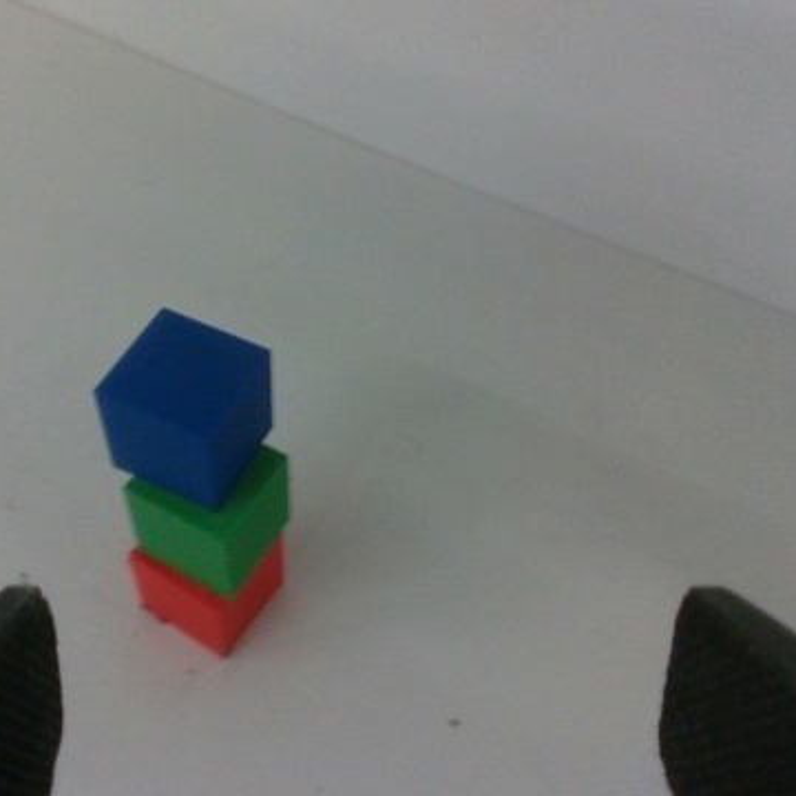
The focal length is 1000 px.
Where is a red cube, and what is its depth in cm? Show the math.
Location: (202, 598)
Endpoints: (143, 605), (276, 593)
Size in the image = sqrt((276 - 143)^2 + (605 - 593)^2) = 134 px
Actual size: about 6.2 cm
Depth = focal length * actual size / size in the image = 1000 * 6.2 / 134 = 46.3 cm
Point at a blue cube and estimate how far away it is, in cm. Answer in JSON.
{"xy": [184, 399], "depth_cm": 36.9}
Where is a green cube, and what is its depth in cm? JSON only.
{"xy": [213, 525], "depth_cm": 39.3}
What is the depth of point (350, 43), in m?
0.642
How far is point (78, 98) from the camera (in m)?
0.738
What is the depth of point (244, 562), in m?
0.420
